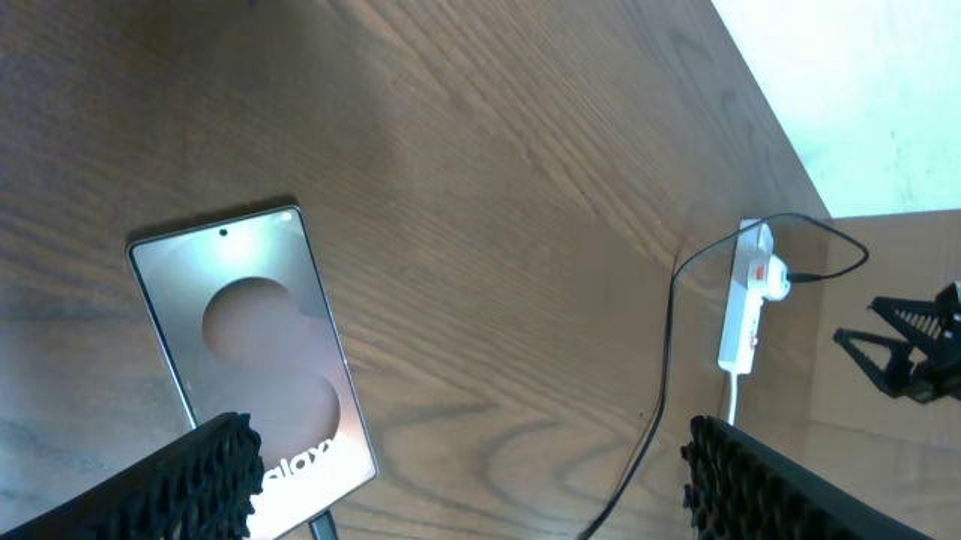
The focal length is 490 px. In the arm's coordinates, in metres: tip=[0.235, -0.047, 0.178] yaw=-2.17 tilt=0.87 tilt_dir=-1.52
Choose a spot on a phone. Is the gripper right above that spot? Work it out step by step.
Phone: pixel (228, 276)
Where the gripper would land: (213, 344)
Offset right in the picture ≈ 0.005 m
Offset up in the picture ≈ 0.032 m
Picture right, in the arm's axes = (cos(yaw), sin(yaw)) = (cos(-2.17), sin(-2.17)) = (-0.564, -0.826)
Picture up, in the arm's axes = (-sin(yaw), cos(yaw)) = (0.826, -0.564)
Move = offset right * picture right + offset up * picture up = 0.005 * (-0.564, -0.826) + 0.032 * (0.826, -0.564) = (0.024, -0.022) m
Goal = tip + move = (0.235, -0.047) + (0.024, -0.022) = (0.259, -0.069) m
Distance to move = sqrt(0.024^2 + (-0.022)^2) = 0.033 m
Lined up (within 0.02 m)? 0.033 >= 0.02, so no
